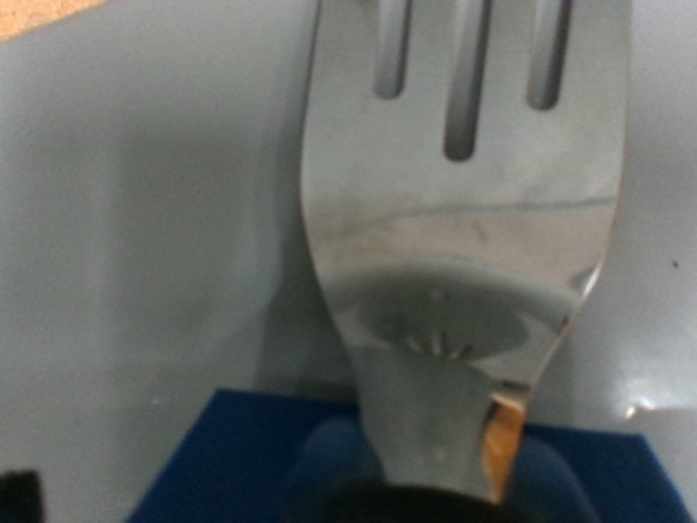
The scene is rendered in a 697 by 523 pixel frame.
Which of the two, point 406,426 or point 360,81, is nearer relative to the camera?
point 406,426

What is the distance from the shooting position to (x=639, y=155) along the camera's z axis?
9.2 centimetres

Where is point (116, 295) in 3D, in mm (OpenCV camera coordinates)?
(-34, 5, 94)

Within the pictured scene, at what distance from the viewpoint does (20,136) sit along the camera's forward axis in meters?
0.097

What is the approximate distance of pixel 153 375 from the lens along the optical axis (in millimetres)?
93

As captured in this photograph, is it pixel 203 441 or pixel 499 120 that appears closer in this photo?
pixel 203 441

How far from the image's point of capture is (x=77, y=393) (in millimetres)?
93

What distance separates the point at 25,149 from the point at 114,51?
1.9cm

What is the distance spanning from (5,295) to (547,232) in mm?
75

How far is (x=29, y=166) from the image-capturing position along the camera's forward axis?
0.096 metres

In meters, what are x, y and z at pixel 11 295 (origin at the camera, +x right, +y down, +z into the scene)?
(-0.049, 0.005, 0.095)

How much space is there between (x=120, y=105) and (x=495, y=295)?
0.059 metres

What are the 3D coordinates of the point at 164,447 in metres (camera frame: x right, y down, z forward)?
(-0.027, 0.026, 0.092)

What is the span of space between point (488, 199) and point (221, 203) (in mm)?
37

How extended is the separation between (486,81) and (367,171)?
0.067 feet

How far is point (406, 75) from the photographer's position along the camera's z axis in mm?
92

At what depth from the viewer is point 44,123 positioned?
0.318 ft

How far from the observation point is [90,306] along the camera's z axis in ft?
0.309

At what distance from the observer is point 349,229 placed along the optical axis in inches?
3.48

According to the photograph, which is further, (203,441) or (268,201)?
(268,201)
